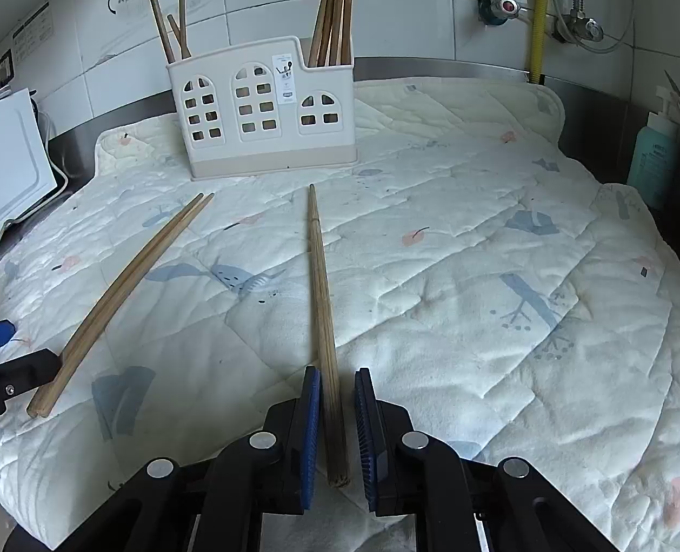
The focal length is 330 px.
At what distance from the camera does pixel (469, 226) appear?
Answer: Approximately 221 millimeters.
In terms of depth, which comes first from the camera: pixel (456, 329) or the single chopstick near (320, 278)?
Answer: Pixel (456, 329).
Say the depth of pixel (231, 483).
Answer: Approximately 58 millimeters.
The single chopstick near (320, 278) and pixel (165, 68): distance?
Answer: Approximately 520 millimeters.
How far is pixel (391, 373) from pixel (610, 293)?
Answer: Approximately 149 millimeters.
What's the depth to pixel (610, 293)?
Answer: Approximately 153 millimeters.
